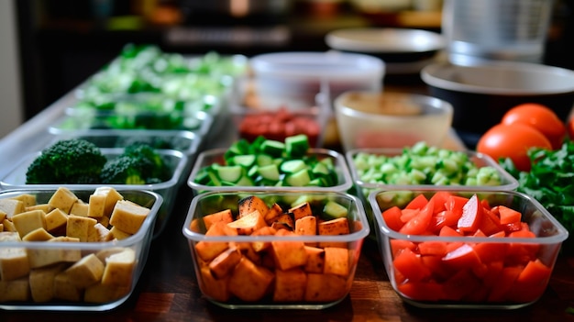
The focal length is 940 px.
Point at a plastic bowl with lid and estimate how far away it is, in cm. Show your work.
Location: (391, 119)
Endpoints: (336, 118), (451, 119)
Apparent span = sqrt((451 - 336)^2 + (119 - 118)^2) = 115 px
Real span: about 13.9 cm
Distance = focal length * real span / apparent span = 940 * 13.9 / 115 = 113.6 cm
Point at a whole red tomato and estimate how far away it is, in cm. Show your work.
Location: (513, 143)
Endpoints: (479, 142), (551, 144)
Apparent span = sqrt((551 - 479)^2 + (144 - 142)^2) = 72 px
Real span: about 7.9 cm
Distance = focal length * real span / apparent span = 940 * 7.9 / 72 = 103.1 cm
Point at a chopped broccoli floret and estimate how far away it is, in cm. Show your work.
Location: (67, 163)
Endpoints: (27, 171), (104, 157)
Apparent span = sqrt((104 - 27)^2 + (171 - 157)^2) = 78 px
Real span: about 7.7 cm
Distance = focal length * real span / apparent span = 940 * 7.7 / 78 = 92.8 cm
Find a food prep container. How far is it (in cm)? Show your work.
Location: (469, 252)
Endpoints: (380, 247), (556, 256)
Apparent span = sqrt((556 - 380)^2 + (256 - 247)^2) = 176 px
Real span: about 14.7 cm
Distance = focal length * real span / apparent span = 940 * 14.7 / 176 = 78.5 cm
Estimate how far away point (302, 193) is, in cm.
85.6
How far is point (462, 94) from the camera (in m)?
1.140
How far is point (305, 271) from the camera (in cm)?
77.1
